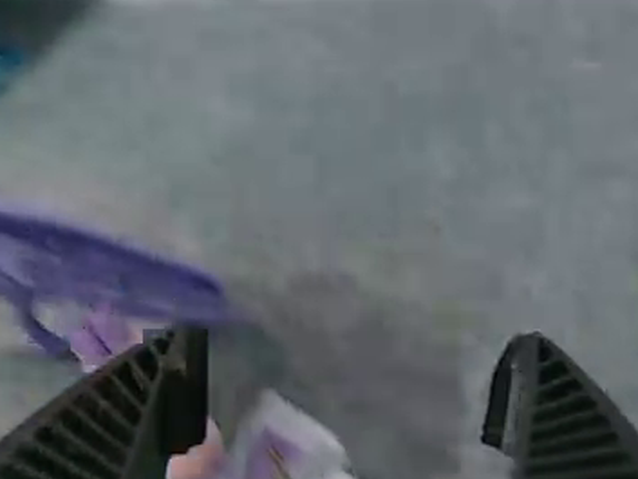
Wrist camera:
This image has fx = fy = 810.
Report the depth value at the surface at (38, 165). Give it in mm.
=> 442
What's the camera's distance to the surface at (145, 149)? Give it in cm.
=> 42.9
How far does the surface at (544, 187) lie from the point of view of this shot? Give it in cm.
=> 35.0
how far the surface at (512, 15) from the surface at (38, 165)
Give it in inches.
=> 10.6
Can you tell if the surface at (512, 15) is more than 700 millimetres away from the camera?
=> no
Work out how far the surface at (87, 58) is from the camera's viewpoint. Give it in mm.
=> 504
